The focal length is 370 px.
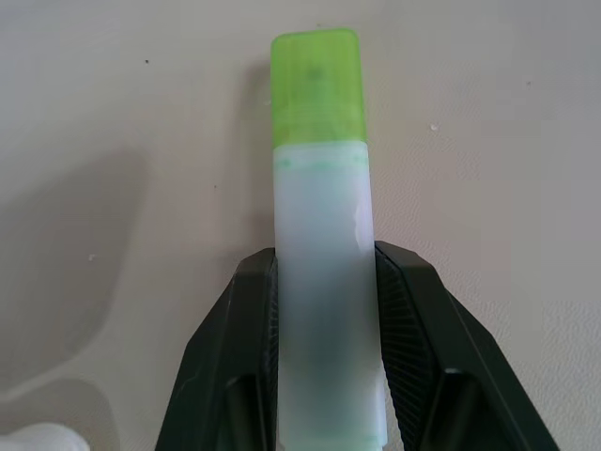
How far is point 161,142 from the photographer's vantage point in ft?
0.396

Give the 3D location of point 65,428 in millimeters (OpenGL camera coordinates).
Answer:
(-65, -57, -102)

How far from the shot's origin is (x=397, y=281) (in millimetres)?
72

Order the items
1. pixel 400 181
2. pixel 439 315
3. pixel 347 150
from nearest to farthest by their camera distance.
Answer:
pixel 439 315 < pixel 347 150 < pixel 400 181

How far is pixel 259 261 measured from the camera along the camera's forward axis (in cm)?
8.2

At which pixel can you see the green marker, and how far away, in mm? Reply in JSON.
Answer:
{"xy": [321, 254], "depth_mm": 85}

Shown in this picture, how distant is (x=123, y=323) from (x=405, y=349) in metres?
0.083

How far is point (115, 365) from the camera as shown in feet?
0.351

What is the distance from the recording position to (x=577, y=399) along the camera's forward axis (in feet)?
0.305

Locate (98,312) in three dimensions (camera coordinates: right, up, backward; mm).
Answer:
(-60, -27, -111)

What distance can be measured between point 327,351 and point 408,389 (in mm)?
20

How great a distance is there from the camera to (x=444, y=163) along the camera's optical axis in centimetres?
10.9

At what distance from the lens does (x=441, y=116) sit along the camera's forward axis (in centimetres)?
11.2

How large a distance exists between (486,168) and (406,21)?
54mm

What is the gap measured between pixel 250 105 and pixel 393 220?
5.8 centimetres

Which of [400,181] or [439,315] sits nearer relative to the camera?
[439,315]

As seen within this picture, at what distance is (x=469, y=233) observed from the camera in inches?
4.10

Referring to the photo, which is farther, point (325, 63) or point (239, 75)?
point (239, 75)
